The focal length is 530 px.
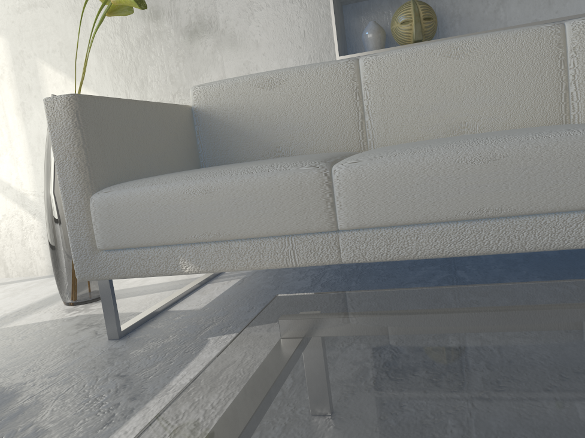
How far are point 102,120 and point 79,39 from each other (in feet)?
3.28

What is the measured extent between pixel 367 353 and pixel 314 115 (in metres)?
1.22

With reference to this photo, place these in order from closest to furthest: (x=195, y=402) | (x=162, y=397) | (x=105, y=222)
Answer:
(x=195, y=402)
(x=162, y=397)
(x=105, y=222)

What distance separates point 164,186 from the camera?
116 cm

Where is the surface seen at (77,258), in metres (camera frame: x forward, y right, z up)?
(1.26, -0.51, -0.09)

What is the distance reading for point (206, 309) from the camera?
1449 millimetres

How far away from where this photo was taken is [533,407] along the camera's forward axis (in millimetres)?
387

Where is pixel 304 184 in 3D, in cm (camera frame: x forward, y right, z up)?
(107, 2, 7)

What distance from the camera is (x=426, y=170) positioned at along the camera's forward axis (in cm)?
101

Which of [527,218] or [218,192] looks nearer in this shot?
[527,218]

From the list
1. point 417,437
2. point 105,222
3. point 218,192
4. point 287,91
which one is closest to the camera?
point 417,437

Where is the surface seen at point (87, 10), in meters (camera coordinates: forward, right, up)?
(2.07, -0.80, 0.81)

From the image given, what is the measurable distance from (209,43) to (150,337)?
1.15 m

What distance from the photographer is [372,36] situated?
6.15 feet

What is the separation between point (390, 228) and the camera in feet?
3.48

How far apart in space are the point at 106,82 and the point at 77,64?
15cm

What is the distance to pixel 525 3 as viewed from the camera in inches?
73.0

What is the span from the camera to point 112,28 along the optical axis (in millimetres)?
2049

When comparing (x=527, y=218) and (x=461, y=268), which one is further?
(x=461, y=268)

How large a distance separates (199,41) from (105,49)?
1.31 feet

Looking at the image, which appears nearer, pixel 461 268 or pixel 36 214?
pixel 461 268

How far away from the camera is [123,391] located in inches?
38.6

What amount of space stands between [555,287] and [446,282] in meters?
0.77
